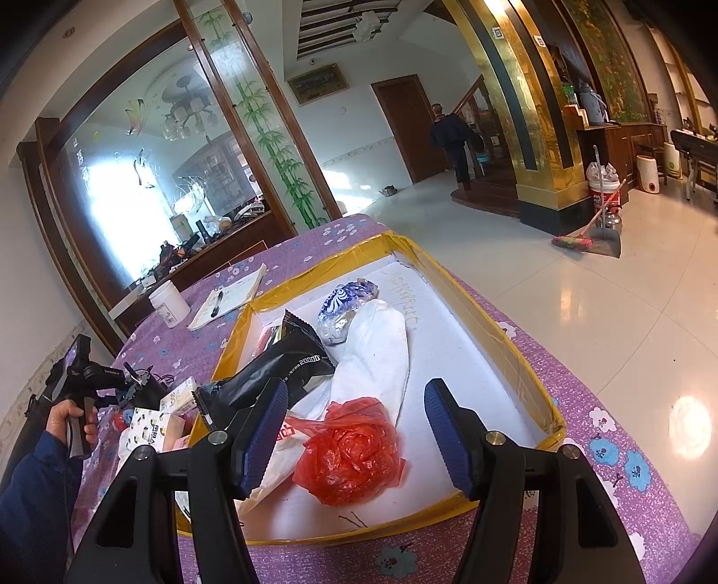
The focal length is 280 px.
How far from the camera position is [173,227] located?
128.9cm

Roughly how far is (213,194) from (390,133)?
3.992 meters

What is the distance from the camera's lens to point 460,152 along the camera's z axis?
2.520m

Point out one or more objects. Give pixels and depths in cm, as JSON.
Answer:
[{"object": "red plastic bag", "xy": [355, 453], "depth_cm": 12.5}, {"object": "blue-white patterned bag", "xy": [343, 306], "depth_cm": 27.0}, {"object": "black packet", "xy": [278, 368], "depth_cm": 20.8}]

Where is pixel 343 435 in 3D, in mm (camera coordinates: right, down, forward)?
(-5, 65, 132)

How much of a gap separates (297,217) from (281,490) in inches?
56.19

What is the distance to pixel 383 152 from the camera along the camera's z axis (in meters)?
4.210

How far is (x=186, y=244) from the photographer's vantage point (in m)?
1.255

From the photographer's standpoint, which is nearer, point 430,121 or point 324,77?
point 324,77

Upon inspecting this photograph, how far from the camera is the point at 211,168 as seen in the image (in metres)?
1.186

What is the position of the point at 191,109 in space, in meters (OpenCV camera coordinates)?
(-0.887, -1.094, 1.004)

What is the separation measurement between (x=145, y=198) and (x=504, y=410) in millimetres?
1837

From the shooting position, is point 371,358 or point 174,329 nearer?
point 371,358

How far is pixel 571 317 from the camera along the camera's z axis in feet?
3.293

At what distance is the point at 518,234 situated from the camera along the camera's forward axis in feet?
5.805

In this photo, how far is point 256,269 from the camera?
0.682 m

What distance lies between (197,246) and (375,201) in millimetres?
3649
